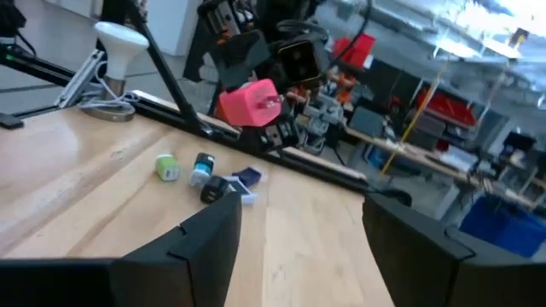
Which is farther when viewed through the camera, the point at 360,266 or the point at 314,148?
the point at 314,148

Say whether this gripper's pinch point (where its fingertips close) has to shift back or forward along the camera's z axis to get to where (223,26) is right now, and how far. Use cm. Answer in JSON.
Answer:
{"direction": "forward", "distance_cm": 17.8}

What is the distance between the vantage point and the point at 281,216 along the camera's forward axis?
470 millimetres

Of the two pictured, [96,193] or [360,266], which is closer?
[96,193]

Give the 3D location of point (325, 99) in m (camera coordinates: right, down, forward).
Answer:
(0.411, -0.448, 2.222)

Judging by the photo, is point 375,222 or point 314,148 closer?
point 375,222

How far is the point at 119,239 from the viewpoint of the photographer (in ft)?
0.977

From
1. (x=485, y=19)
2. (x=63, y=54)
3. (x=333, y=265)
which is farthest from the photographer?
(x=485, y=19)

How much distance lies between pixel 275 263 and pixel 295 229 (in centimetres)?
10.0

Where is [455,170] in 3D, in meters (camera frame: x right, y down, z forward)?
(1.597, 0.134, 2.421)

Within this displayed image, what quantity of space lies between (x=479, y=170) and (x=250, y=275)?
298.1 centimetres

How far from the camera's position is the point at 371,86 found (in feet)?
15.174

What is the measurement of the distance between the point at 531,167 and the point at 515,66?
176.0 centimetres

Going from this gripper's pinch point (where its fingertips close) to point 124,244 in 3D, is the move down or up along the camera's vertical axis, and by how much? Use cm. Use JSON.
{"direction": "down", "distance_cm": 7.8}

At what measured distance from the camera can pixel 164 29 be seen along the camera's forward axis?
15.823ft

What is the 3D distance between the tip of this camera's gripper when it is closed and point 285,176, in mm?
530

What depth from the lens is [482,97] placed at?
15.338ft

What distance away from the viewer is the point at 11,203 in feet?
0.942

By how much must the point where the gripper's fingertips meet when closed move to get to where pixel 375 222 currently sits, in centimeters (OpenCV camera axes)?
(2.4, 0.4, -1.6)

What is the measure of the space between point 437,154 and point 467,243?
128.15 inches

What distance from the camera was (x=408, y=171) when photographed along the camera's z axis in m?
3.049

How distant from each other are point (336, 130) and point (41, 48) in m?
3.350

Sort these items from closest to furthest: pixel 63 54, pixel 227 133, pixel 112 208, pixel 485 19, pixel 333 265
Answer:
pixel 112 208, pixel 333 265, pixel 227 133, pixel 63 54, pixel 485 19

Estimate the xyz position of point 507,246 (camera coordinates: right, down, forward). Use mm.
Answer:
(2235, 882, 2625)

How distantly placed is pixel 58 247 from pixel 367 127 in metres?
2.228

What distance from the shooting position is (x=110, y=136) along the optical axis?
1.617 ft

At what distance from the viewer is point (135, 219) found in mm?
333
